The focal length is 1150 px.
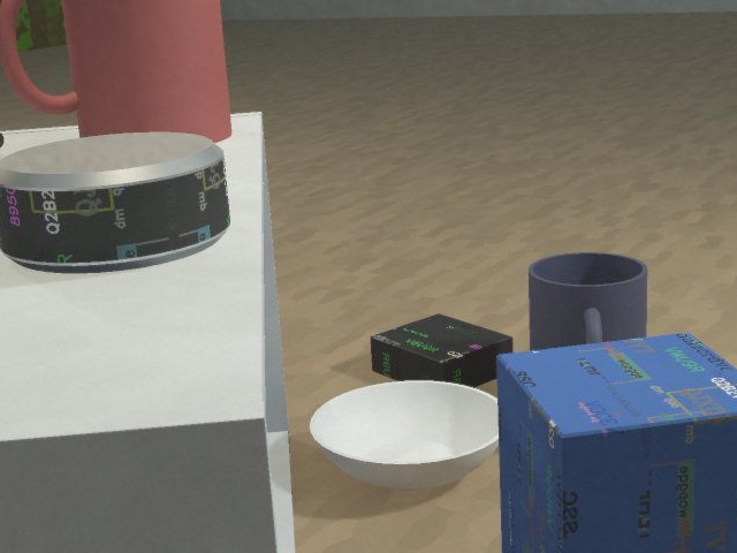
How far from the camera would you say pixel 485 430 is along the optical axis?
735 mm

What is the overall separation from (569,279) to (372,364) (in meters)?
0.17

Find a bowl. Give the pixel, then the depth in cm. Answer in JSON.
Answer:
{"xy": [408, 432], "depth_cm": 76.3}

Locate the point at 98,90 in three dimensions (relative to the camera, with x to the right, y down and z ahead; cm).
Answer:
(-14.2, -9.8, 60.0)

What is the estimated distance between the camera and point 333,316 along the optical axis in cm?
102.2

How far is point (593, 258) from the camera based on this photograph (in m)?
0.81

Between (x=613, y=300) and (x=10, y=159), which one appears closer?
(x=10, y=159)

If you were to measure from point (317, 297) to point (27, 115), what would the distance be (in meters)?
1.47

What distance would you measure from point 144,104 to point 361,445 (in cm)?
27.4

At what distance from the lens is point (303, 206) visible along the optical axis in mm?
1430

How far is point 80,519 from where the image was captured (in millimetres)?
269

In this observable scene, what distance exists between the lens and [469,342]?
856 mm

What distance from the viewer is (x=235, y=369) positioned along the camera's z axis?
298 millimetres

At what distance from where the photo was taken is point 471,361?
0.84m

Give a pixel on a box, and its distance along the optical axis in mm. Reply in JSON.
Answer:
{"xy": [439, 351], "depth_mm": 841}

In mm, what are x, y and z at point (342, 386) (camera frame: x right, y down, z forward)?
(-20, 83, 865)

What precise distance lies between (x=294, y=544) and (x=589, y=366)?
303mm
